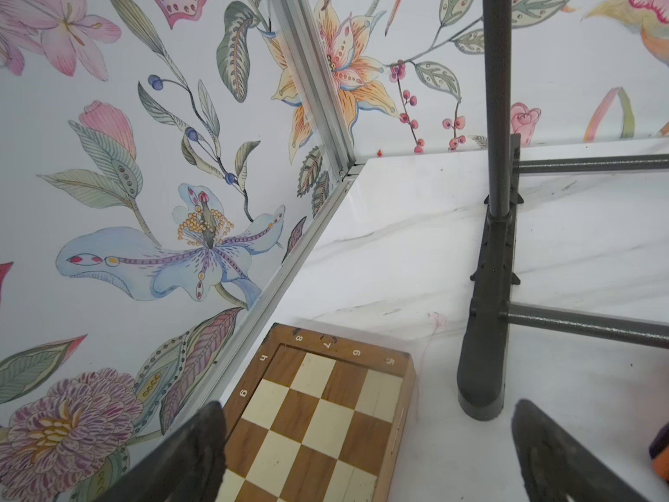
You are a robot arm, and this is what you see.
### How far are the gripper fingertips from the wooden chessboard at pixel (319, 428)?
Approx. 0.099 m.

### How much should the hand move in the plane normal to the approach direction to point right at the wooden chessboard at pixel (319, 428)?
0.031 m left and 0.080 m down.

